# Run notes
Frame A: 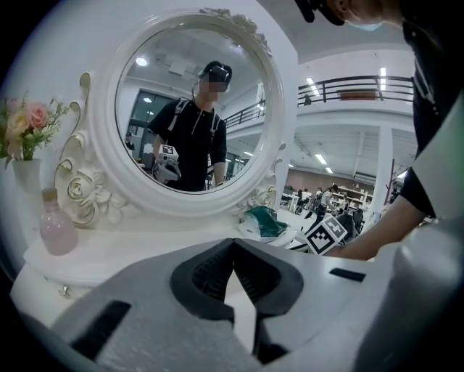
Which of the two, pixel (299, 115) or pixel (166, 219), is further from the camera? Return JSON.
{"estimate": "pixel (299, 115)"}
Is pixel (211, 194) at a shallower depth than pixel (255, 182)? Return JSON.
{"estimate": true}
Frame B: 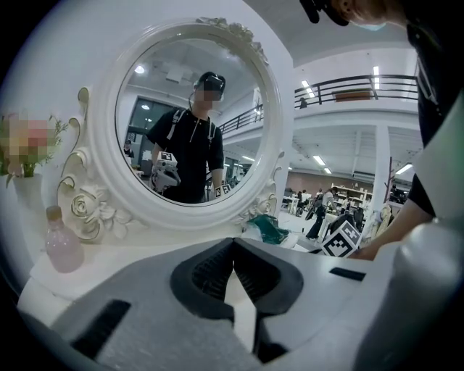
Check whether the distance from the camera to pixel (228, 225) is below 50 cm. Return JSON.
{"estimate": true}
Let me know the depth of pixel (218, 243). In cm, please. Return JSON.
{"estimate_cm": 9.4}
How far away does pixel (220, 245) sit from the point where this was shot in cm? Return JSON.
{"estimate_cm": 9.1}
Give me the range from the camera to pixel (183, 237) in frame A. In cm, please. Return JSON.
{"estimate_cm": 24.0}
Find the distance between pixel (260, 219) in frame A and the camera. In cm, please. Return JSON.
{"estimate_cm": 29.8}
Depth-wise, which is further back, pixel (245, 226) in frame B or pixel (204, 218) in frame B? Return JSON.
{"estimate": "pixel (245, 226) in frame B"}
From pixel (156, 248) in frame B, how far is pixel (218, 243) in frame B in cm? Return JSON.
{"estimate_cm": 22.6}
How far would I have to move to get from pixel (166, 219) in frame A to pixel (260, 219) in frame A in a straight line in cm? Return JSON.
{"estimate_cm": 24.2}
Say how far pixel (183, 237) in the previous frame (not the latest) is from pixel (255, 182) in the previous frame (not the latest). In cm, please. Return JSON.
{"estimate_cm": 25.7}
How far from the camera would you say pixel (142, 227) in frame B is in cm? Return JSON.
{"estimate_cm": 19.0}
